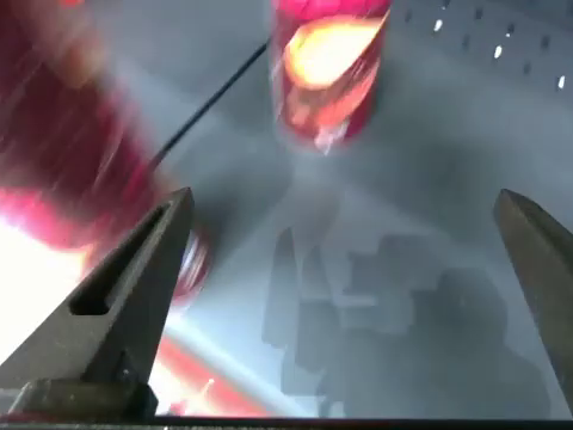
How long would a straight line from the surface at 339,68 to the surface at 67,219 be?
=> ~5.7 inches
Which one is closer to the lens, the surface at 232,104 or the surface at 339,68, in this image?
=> the surface at 339,68
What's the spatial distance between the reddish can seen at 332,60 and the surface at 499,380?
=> ~7.4 inches
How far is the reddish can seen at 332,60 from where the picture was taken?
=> ~7.9 inches
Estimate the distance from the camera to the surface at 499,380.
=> ~7.9 inches
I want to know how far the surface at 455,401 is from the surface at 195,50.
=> ~11.8 inches
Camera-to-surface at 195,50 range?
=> ~12.4 inches
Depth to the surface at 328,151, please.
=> ~10.5 inches
